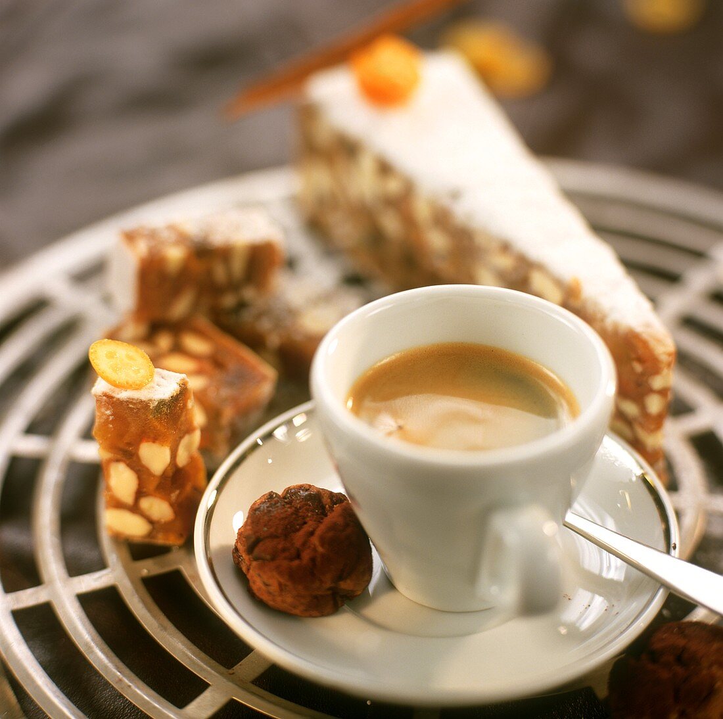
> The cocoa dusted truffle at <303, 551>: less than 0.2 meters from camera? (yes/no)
No
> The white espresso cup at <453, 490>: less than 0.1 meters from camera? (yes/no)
No
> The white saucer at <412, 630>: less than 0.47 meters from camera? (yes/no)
Yes
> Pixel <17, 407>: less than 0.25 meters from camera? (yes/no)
No
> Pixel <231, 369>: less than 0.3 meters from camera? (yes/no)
No
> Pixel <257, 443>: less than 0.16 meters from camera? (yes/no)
No
